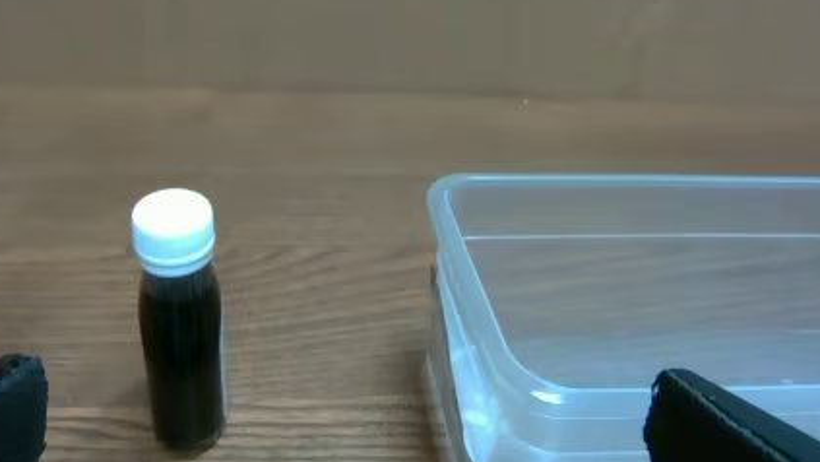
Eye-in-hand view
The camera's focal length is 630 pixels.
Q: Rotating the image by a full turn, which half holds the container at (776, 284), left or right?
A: Right.
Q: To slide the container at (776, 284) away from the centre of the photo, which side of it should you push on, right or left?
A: Left.
